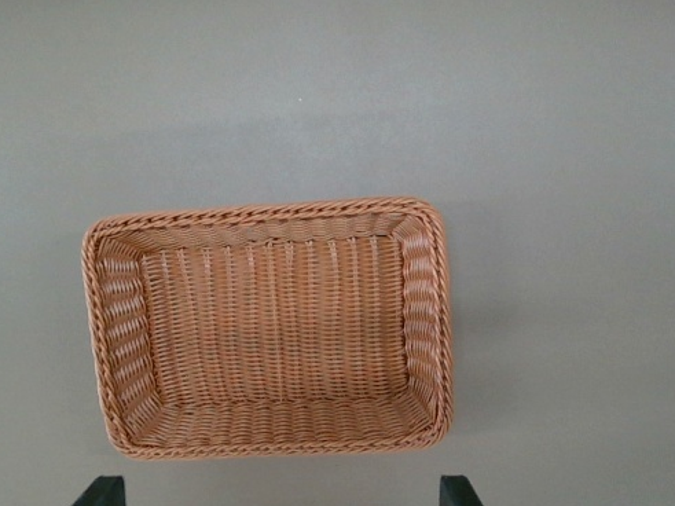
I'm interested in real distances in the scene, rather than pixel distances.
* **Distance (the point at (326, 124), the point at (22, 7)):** 330 millimeters.
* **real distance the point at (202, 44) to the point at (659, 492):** 679 millimeters.
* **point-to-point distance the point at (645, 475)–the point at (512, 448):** 148 millimeters.
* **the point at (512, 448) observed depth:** 573 millimeters.
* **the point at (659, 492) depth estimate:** 576 millimeters.
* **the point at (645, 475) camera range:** 575 millimeters.
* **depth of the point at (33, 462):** 578 millimeters.
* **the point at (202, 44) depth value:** 543 millimeters.
